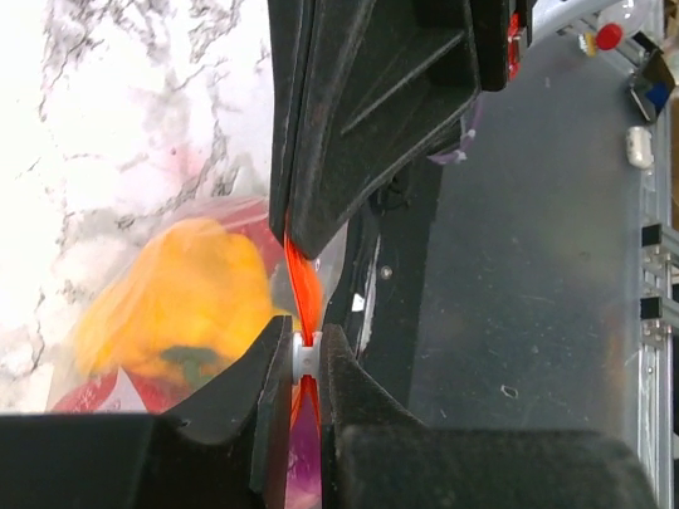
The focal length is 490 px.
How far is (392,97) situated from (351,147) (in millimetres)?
22

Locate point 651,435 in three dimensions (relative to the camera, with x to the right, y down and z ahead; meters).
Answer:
(0.413, 0.240, 0.647)

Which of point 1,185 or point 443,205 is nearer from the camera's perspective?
point 1,185

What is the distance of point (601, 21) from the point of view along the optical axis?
717 millimetres

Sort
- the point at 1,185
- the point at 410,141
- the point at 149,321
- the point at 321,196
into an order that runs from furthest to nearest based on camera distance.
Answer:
the point at 1,185, the point at 149,321, the point at 410,141, the point at 321,196

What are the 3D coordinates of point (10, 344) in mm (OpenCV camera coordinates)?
(-207, 57, 299)

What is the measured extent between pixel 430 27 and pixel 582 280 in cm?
56.6

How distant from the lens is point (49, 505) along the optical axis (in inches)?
1.16

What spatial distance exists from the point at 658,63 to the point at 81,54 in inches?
34.16

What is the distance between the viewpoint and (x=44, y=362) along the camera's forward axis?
307 mm

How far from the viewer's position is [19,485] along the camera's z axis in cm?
3.0

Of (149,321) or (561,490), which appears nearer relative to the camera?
(561,490)

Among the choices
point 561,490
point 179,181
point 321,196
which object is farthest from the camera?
point 179,181

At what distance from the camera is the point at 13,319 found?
302 millimetres

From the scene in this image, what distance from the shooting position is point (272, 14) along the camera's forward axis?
0.14 meters

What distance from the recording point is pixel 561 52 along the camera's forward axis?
2.285 feet

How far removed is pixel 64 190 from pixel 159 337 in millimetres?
174

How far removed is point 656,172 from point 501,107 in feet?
1.14

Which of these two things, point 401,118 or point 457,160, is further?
point 457,160

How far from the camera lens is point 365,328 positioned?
1.447 feet

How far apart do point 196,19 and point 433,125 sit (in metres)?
0.33

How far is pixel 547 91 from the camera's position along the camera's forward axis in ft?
2.17

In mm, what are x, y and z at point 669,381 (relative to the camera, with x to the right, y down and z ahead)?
(457, 176, 682)
